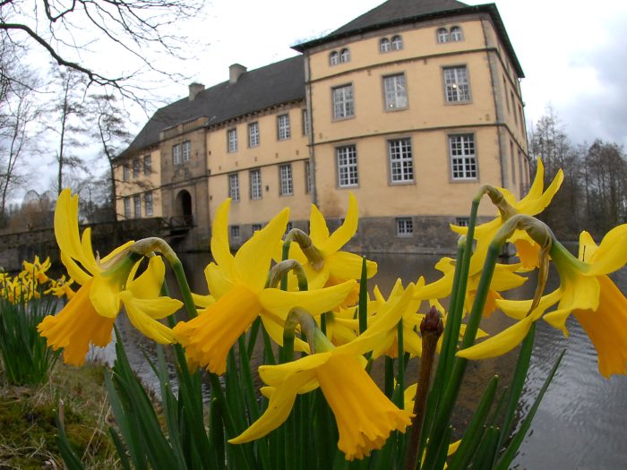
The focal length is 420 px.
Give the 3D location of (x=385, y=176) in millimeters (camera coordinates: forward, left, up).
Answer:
(18555, -3213, 2589)

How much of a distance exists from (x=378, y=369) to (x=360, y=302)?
11.6 ft

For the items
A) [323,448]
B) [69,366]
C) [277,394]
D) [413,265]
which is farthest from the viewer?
[413,265]

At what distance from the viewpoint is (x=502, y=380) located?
11.7ft

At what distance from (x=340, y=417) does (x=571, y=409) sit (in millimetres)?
3586

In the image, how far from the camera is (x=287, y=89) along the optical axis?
2322 cm

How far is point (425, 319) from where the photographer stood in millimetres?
589

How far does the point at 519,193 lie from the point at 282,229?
2328 cm

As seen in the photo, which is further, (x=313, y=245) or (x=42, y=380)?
(x=42, y=380)

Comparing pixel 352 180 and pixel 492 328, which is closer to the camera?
pixel 492 328

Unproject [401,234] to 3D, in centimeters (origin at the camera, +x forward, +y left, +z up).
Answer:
(1824, -387, 4)

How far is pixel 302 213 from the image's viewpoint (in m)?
22.2

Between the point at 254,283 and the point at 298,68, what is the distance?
2554cm

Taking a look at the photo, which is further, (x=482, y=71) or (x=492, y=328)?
(x=482, y=71)

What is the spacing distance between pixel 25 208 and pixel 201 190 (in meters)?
20.4

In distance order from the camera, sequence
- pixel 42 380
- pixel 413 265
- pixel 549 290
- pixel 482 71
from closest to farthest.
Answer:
pixel 42 380
pixel 549 290
pixel 413 265
pixel 482 71

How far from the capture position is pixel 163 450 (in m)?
0.76

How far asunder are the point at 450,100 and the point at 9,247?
19130mm

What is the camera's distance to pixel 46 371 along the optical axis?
2869 millimetres

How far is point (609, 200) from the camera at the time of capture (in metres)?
32.6

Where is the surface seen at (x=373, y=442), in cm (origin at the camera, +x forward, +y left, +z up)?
(49, -7, -24)

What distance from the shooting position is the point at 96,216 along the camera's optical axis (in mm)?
29045

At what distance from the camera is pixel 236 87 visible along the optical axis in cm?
2734
